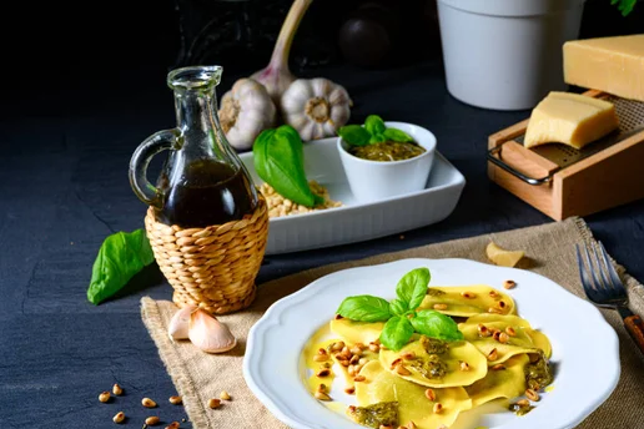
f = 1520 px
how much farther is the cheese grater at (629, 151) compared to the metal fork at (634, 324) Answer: 0.19 meters
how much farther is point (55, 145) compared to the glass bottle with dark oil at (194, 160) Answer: 0.37 meters
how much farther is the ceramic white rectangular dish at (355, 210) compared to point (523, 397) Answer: 0.20 meters
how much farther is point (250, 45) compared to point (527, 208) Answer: 0.30 meters
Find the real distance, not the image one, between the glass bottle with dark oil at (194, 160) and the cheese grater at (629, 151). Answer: 0.40 meters
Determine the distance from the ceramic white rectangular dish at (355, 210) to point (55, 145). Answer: 0.40 meters
